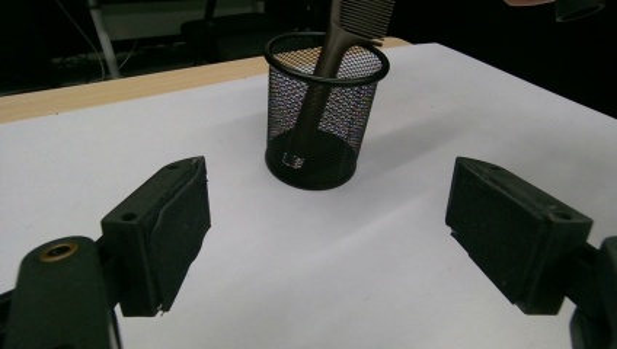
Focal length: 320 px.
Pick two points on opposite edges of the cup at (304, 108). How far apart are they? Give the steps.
Physical size ≈ 7.4 cm
Opposite edges: (269, 100), (365, 124)
Size in pixels = √((365 - 269)² + (124 - 100)²) = 99 px
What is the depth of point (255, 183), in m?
0.261
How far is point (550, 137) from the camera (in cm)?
36.8
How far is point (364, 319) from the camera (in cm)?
18.7
